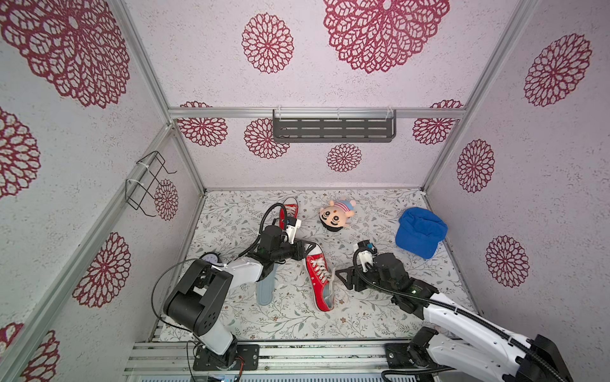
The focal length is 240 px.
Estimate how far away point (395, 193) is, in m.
1.23
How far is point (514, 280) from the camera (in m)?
0.77
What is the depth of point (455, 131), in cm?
100.7
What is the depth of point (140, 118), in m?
0.81
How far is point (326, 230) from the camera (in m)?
1.06
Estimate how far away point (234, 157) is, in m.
1.13
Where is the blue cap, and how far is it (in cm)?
(419, 232), 102.3 cm
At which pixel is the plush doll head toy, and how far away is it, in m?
(333, 217), 1.017 m
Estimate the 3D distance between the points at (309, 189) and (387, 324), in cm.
71.1
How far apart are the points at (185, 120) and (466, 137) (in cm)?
117.4
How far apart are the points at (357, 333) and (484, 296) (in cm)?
51.0
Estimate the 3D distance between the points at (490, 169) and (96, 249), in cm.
126.1
